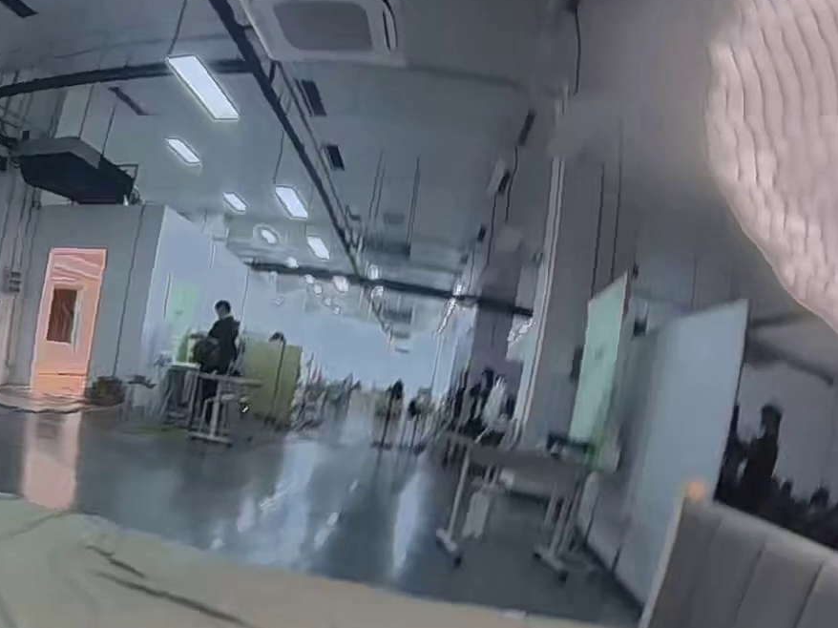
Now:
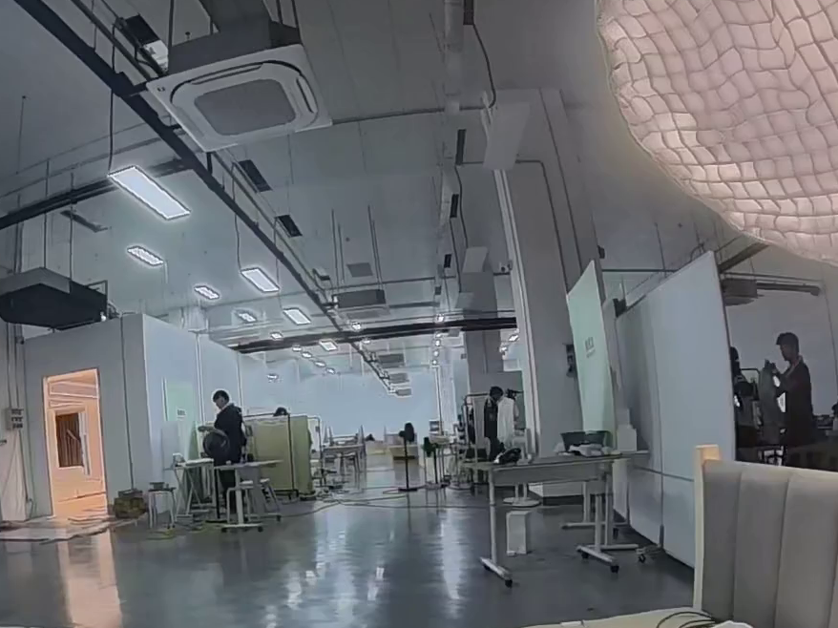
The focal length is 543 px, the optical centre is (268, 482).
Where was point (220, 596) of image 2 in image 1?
[175, 499]
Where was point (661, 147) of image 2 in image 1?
[735, 179]
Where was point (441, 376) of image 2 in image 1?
[443, 345]
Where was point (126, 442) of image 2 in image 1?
[118, 329]
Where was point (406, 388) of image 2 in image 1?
[406, 347]
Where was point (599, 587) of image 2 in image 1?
[544, 590]
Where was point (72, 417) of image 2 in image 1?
[70, 293]
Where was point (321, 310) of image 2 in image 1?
[343, 248]
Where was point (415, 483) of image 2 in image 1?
[391, 440]
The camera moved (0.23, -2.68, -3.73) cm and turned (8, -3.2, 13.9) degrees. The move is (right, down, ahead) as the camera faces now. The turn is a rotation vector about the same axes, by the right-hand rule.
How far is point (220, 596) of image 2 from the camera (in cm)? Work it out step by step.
In image 1: (175, 499)
Lens distortion: small
Without the rotation = (175, 499) rotated by (-8, 3.2, -13.9) degrees = (220, 593)
Disparity in y = 593 − 596 = -3 px, too small to triangulate
Depth ≈ 363.2 cm
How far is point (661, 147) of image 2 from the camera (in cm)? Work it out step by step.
In image 1: (735, 179)
Lens distortion: too large to triangulate
Depth ≈ 88.4 cm
